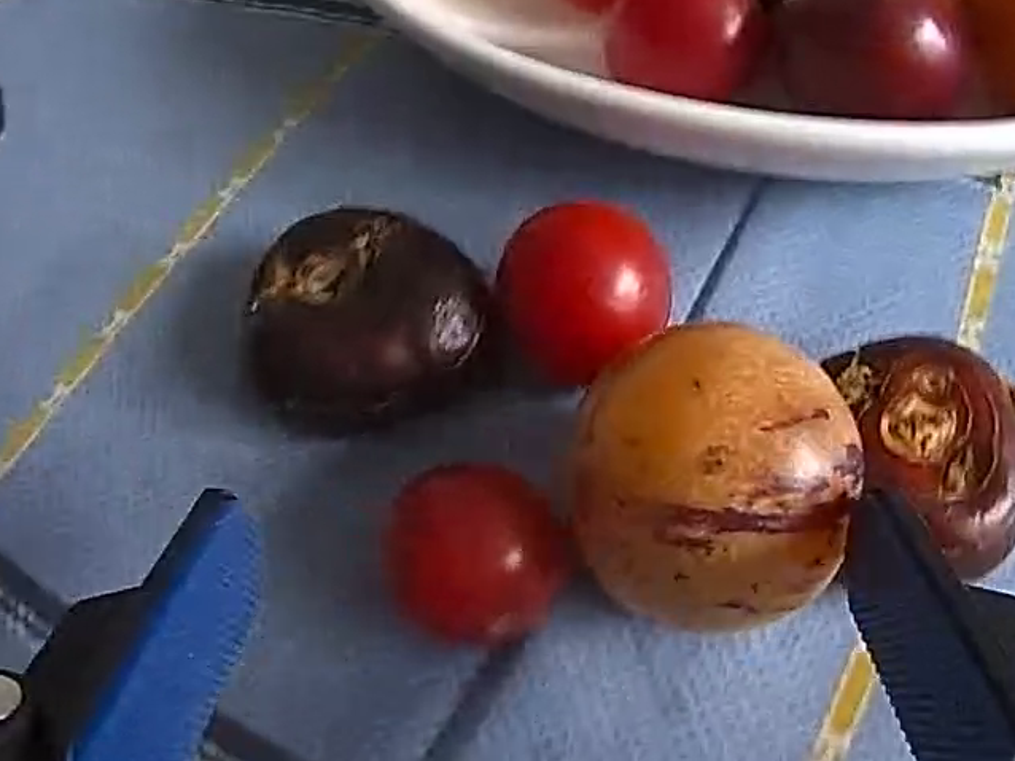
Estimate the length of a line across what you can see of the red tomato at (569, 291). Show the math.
Actual size ≈ 2.8 cm
Edges: (513, 333), (650, 233)
Size in the image = √((650 − 513)² + (333 − 233)²) = 170 px
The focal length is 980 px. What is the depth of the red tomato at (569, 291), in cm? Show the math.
Distance from the camera = focal length × actual size / size in the image = 980 × 2.8 / 170 = 16.1 cm
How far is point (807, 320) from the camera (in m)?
0.176
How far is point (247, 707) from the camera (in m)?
0.135
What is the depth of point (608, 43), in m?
0.192
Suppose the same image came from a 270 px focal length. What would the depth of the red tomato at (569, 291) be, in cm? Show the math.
Distance from the camera = focal length × actual size / size in the image = 270 × 2.8 / 170 = 4.4 cm
